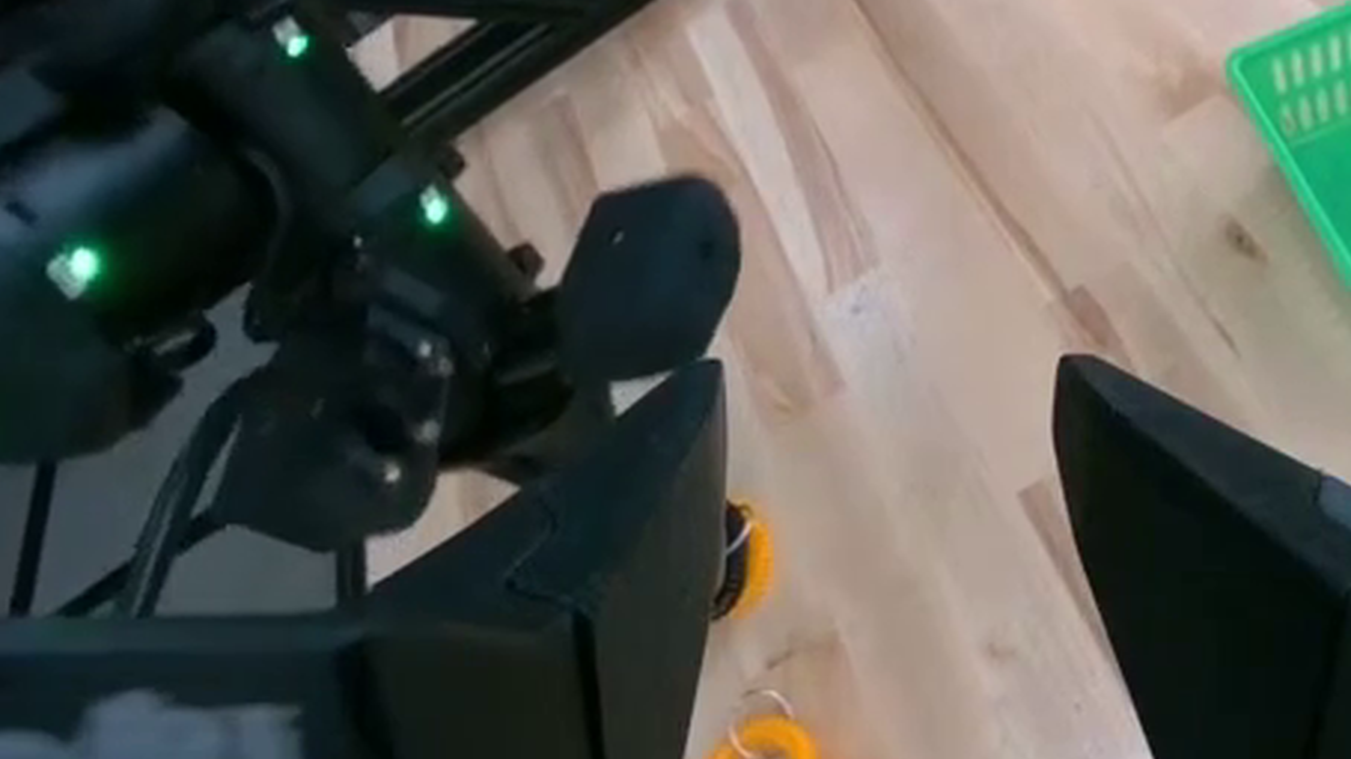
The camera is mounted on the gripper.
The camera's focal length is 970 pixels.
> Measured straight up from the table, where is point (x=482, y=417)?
15.7 centimetres
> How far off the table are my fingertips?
27.1 centimetres
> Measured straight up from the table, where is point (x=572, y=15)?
2.2 centimetres
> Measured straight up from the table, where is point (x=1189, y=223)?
0.0 centimetres
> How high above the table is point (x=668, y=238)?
17.3 centimetres
